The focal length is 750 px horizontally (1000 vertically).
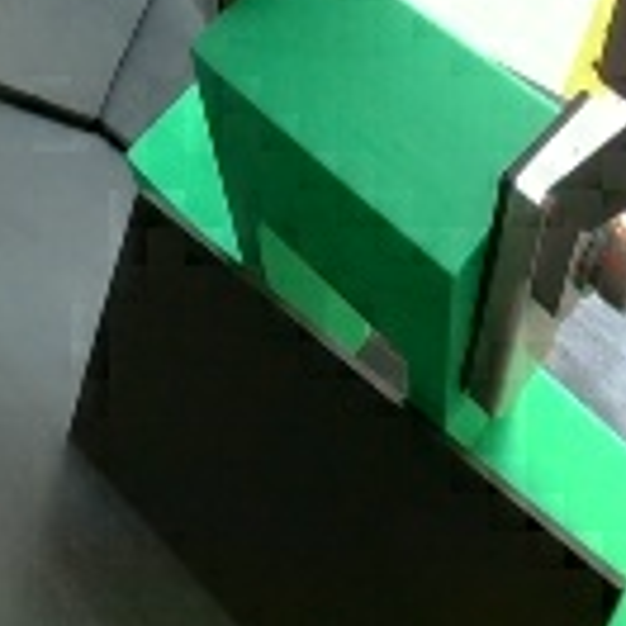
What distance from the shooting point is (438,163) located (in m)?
0.162

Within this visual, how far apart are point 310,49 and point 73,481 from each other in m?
0.093

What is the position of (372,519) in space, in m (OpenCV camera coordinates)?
(0.011, 0.029, 0.139)

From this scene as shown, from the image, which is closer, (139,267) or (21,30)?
(139,267)

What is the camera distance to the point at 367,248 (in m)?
0.167

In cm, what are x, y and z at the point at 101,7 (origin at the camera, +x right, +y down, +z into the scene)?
(-14.5, -15.8, 52.5)

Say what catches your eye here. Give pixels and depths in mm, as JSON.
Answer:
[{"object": "dark box-like fixture", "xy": [324, 590], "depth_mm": 143}]

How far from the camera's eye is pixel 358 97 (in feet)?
0.567

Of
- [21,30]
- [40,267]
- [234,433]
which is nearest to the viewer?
[234,433]

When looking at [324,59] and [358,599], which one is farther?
[324,59]

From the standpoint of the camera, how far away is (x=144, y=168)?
0.905 ft

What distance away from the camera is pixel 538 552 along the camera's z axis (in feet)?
0.403

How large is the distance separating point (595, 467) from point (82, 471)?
5.61 inches

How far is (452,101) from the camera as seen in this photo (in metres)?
0.169

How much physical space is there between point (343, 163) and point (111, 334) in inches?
2.42

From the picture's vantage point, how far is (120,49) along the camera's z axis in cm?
53.6

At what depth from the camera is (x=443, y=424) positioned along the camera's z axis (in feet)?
0.451

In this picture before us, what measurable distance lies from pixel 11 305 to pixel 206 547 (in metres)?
0.103
